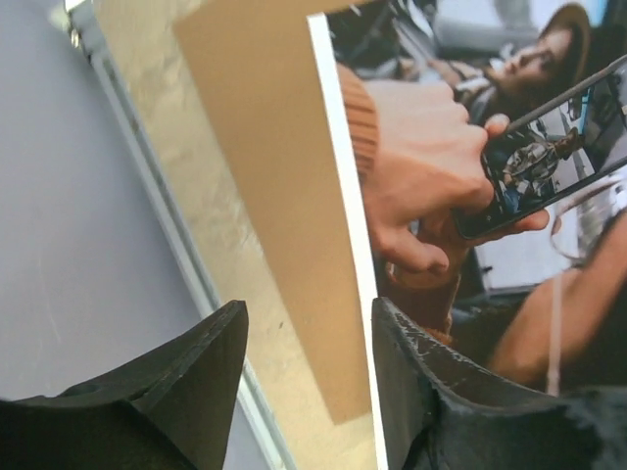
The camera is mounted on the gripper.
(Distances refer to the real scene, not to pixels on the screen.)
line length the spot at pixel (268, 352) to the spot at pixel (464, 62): 295 mm
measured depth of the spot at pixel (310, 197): 368 mm
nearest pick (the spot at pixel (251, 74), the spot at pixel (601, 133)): The spot at pixel (601, 133)
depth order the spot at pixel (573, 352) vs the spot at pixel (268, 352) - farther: The spot at pixel (268, 352)
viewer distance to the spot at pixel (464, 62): 343 mm
